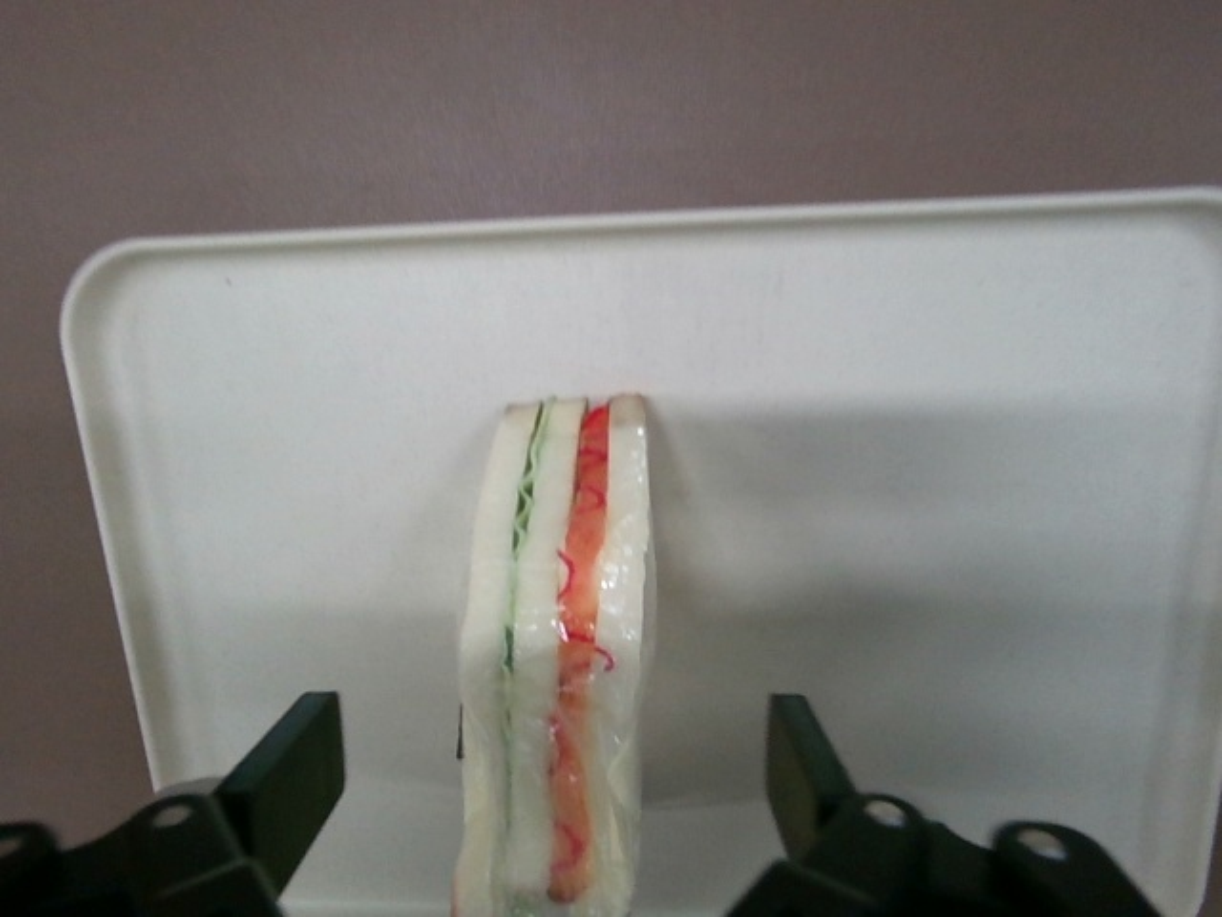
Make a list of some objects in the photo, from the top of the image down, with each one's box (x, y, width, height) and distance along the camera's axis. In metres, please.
white tray: [63, 191, 1159, 726]; 0.236 m
wrapped sandwich: [454, 395, 197, 522]; 0.175 m

